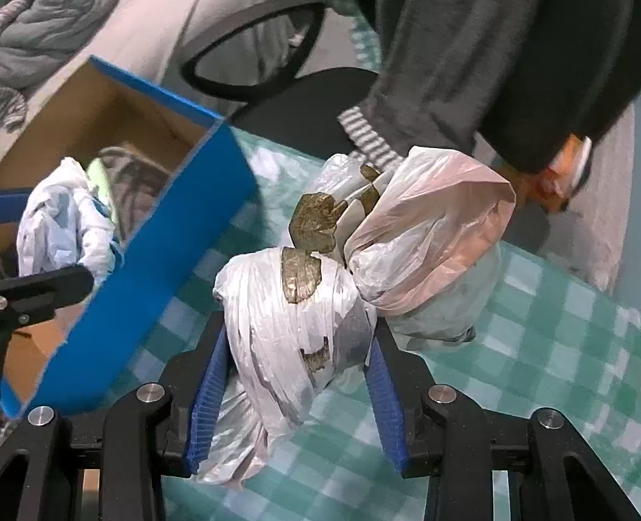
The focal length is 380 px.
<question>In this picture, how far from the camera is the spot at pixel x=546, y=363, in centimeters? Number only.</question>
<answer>29.1</answer>
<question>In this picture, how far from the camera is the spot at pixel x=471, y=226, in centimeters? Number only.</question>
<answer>10.5</answer>
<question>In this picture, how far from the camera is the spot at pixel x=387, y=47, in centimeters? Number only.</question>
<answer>56.2</answer>
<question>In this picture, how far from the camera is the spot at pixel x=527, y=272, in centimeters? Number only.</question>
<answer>31.6</answer>
